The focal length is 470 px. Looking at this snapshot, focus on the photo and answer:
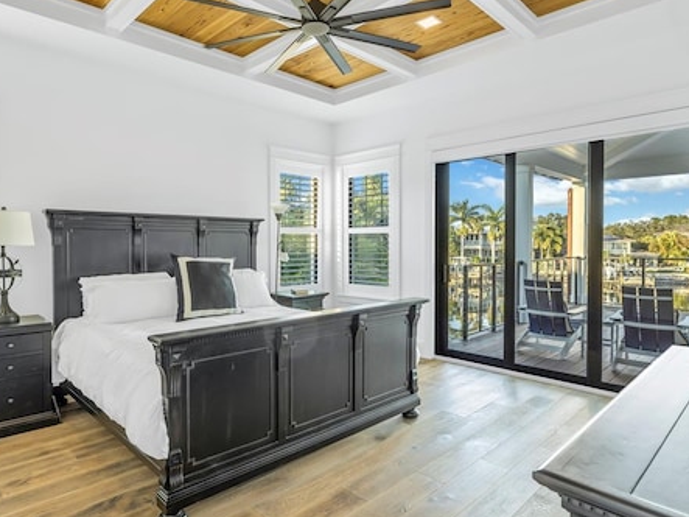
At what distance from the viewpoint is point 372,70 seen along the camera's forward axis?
4.96 metres

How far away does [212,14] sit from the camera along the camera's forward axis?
3.61 m

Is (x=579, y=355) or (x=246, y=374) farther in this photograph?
(x=579, y=355)

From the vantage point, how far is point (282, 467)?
2.76 m

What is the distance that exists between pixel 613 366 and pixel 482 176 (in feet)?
7.22

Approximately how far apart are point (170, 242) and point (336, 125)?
295cm

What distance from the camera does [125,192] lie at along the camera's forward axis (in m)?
4.22

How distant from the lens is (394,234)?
5748 mm

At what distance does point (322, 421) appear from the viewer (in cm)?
297

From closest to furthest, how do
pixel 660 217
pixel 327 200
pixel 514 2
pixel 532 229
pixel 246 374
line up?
pixel 246 374 < pixel 514 2 < pixel 660 217 < pixel 532 229 < pixel 327 200

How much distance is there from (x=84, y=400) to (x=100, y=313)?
0.65 m

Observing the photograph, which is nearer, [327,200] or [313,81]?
[313,81]

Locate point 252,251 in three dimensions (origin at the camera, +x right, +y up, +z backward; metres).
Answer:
(-1.02, 0.08, -5.14)

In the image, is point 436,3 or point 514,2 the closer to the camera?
point 436,3

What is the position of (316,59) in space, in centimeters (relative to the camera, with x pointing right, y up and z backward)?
(-29, 190, -461)

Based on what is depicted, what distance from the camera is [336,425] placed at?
3.05 m

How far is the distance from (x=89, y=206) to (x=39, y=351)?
1363 mm

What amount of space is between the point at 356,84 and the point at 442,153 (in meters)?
1.20

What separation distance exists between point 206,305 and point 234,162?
2.06 metres

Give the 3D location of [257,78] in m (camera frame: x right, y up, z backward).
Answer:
(-0.87, 1.76, -4.64)

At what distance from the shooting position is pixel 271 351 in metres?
2.66

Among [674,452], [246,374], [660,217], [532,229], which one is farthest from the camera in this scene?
[532,229]

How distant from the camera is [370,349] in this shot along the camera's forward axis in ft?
10.9
